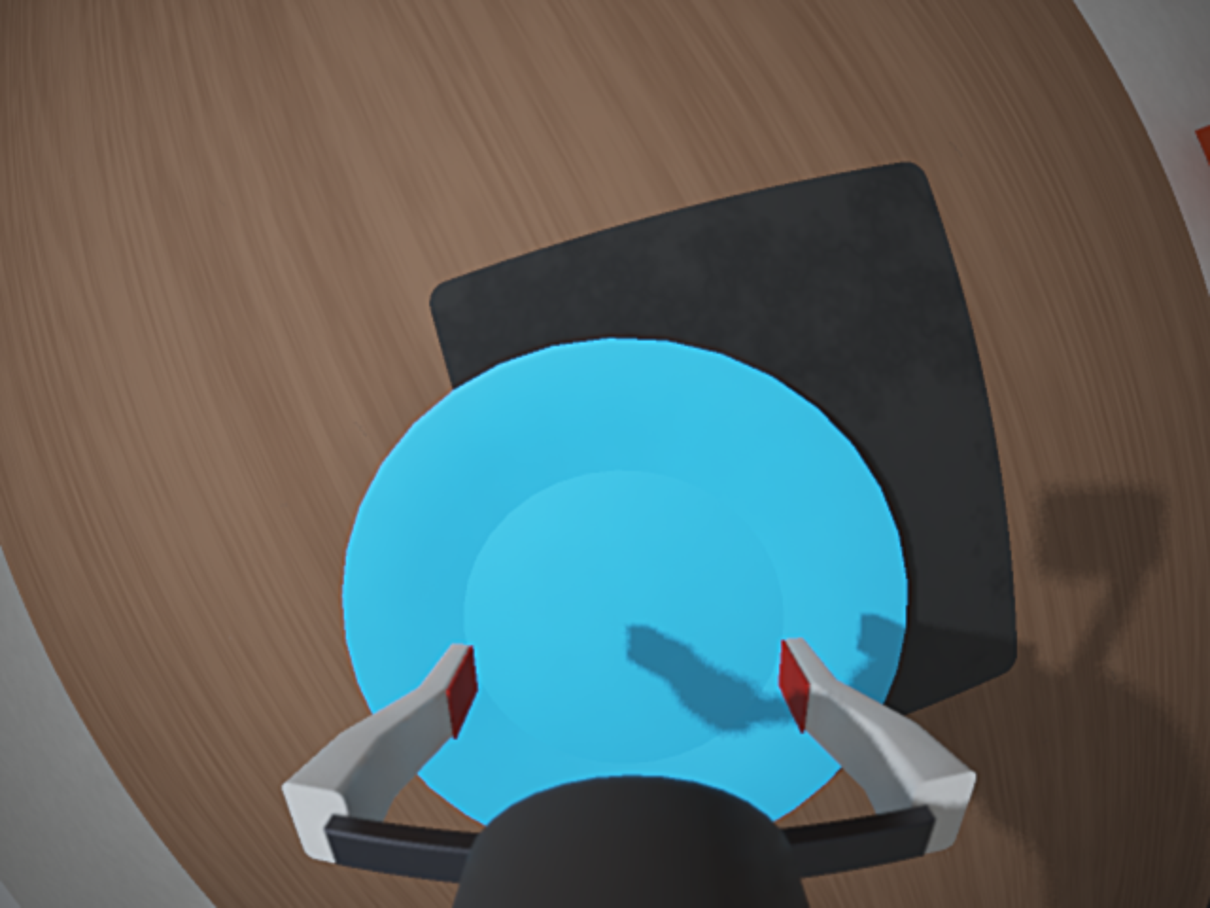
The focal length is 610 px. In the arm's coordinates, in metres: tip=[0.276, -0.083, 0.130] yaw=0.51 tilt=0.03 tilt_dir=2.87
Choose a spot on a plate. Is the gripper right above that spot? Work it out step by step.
Plate: pixel (624, 574)
Going straight down, the gripper lands at: (630, 581)
Offset right in the image ≈ -0.003 m
Offset up in the image ≈ 0.004 m
Image right, in the arm's axes = (cos(yaw), sin(yaw)) = (cos(0.51), sin(0.51)) = (0.873, 0.488)
Image up, in the arm's axes = (-sin(yaw), cos(yaw)) = (-0.488, 0.873)
Move = offset right × image right + offset up × image up = -0.003 × (0.873, 0.488) + 0.004 × (-0.488, 0.873) = (-0.005, 0.002) m
Goal = tip + move = (0.276, -0.083) + (-0.005, 0.002) = (0.271, -0.081) m
Distance to move = √((-0.005)² + 0.002²) = 0.005 m
Lined up (within 0.02 m)? 0.005 < 0.02, so yes
